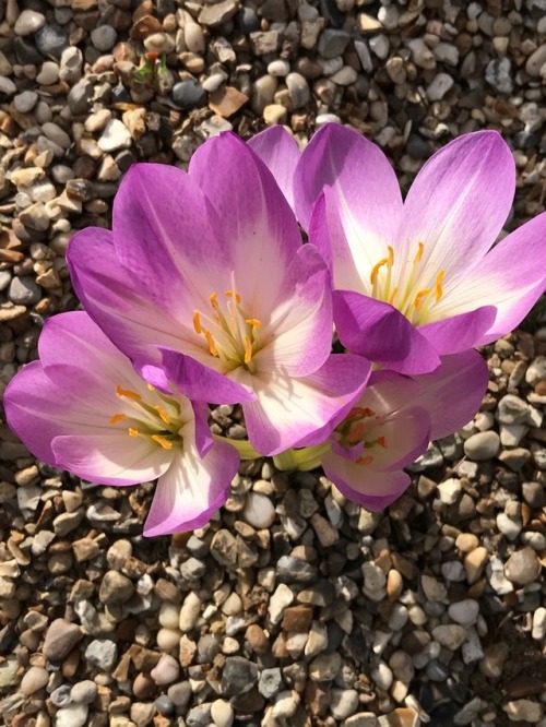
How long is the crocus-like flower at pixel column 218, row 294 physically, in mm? About 105 mm.
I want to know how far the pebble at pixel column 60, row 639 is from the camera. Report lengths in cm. About 56.5 cm.
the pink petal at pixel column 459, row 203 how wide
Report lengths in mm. About 35 mm.
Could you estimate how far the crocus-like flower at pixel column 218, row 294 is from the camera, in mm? About 417 mm.
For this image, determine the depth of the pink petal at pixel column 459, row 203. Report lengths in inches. About 17.0 in.
